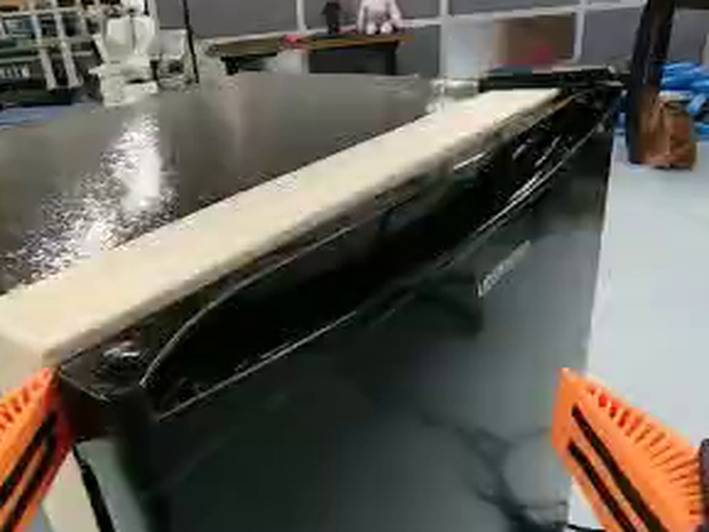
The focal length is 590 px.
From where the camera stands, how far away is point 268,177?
0.299 m

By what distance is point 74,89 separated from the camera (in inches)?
192.85

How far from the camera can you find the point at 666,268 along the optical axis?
195.7 cm

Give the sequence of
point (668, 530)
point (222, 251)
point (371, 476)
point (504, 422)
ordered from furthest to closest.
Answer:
point (504, 422) → point (371, 476) → point (222, 251) → point (668, 530)

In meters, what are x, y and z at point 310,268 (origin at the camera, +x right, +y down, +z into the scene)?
(-0.017, 0.001, 0.220)

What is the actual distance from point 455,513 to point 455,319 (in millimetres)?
137

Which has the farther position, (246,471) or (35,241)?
(35,241)

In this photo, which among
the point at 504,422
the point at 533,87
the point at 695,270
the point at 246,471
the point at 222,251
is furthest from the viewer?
the point at 695,270

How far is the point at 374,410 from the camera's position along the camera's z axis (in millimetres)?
249

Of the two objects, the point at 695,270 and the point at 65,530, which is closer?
the point at 65,530

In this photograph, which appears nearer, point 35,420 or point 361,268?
point 35,420

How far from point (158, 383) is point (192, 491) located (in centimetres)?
3.8

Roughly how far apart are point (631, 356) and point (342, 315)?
149.4cm

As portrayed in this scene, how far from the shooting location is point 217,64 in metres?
3.189

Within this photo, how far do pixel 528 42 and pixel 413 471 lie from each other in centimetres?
392.3

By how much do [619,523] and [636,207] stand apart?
2548mm

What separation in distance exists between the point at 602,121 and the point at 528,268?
0.153 meters

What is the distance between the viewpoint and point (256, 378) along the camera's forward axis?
18.6 cm

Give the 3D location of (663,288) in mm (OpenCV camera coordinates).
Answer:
(936, 67, 1840)

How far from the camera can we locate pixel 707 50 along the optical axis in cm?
384.5

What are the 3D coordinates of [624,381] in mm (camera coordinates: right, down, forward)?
(635, 273, 1431)

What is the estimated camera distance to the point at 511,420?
1.322ft

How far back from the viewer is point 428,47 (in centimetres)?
365.6
